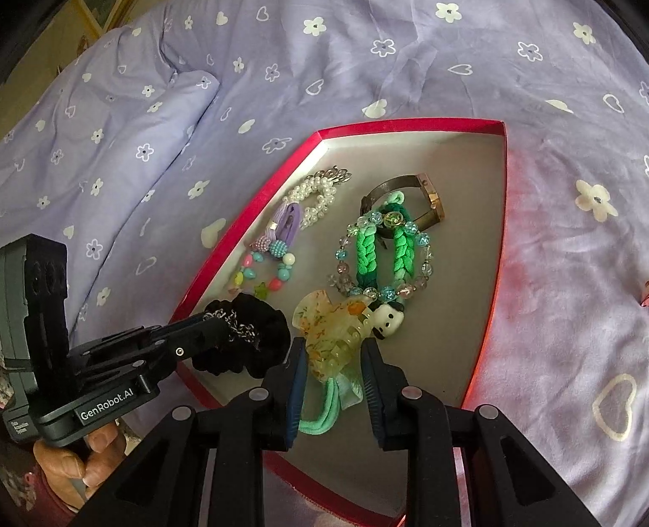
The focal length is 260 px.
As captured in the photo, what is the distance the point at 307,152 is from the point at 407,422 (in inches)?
10.98

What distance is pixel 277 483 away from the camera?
9.2 cm

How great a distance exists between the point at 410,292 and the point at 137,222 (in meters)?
0.533

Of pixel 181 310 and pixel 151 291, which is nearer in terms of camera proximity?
pixel 181 310

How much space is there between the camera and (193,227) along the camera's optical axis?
301 mm

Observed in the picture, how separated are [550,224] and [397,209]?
0.363ft

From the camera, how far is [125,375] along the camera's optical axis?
3.50 inches

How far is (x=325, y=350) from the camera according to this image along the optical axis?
109 mm

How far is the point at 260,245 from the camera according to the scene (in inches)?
7.94

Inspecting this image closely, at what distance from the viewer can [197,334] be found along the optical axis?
0.138m

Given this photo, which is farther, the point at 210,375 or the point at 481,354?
the point at 210,375

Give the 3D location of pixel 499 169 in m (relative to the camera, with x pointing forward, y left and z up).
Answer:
(0.156, -0.133, 0.075)

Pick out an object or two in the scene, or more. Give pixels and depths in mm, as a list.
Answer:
- wrinkled lilac sheet [411, 65]: 291 mm
- yellow hair clip [327, 334]: 112 mm

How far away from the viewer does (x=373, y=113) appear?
300 millimetres

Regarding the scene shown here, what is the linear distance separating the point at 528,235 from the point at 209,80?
2.459 feet

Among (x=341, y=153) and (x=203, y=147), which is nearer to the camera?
(x=341, y=153)

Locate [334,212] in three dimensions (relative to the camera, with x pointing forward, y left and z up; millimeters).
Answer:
(213, -8, 43)

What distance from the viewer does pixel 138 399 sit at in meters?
0.093
